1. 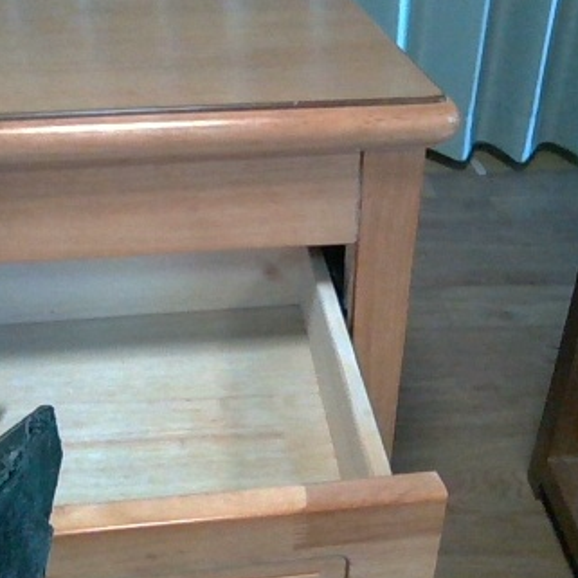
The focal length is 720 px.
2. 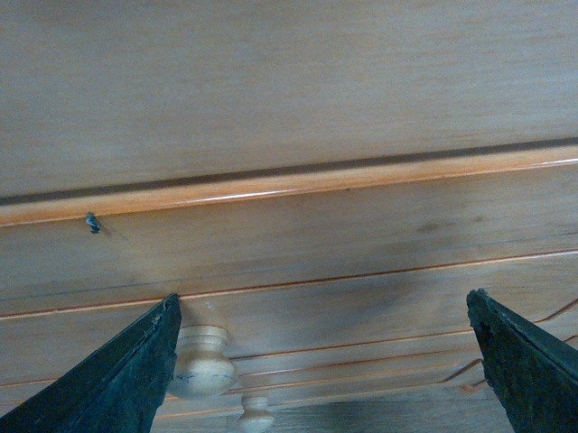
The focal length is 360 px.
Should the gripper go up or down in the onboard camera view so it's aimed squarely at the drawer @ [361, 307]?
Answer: Down.
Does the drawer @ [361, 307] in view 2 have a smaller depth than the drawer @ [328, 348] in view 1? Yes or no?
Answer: Yes.
